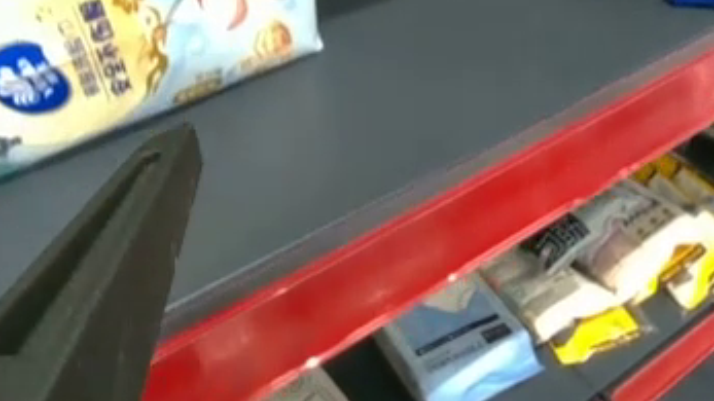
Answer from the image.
At what distance from the camera does the point at column 93, row 297 appear?
Approx. 9.4 centimetres.

What's the z-distance of the point at column 712, row 393 from the camera?
Approx. 100.5 centimetres.

Which is the far one, the point at column 659, row 73 or the point at column 591, row 212?
The point at column 591, row 212.

Which one is closer to the lens, the point at column 363, row 130 or the point at column 85, row 245, in this image?
The point at column 85, row 245.

